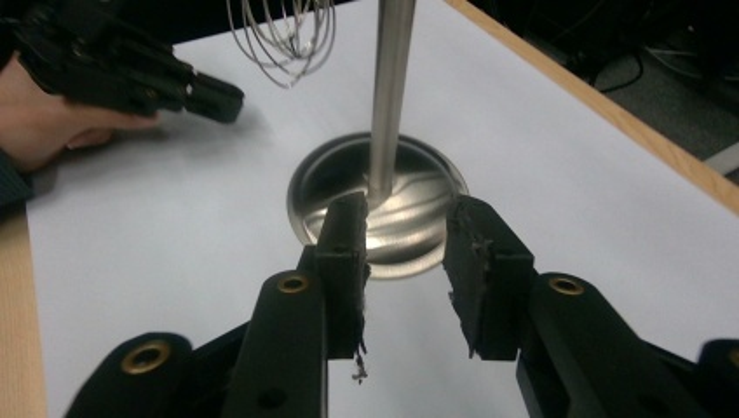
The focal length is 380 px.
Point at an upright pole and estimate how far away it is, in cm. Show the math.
Location: (389, 96)
Edge pixels: (374, 102), (401, 105)
Span in the image = √((401 - 374)² + (105 - 102)²) = 27 px
Actual span ≈ 1.7 cm
Distance from the camera = focal length × actual span / span in the image = 380 × 1.7 / 27 = 23.9 cm
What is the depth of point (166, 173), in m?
0.318
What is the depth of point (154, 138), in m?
0.341
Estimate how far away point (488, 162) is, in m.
0.338
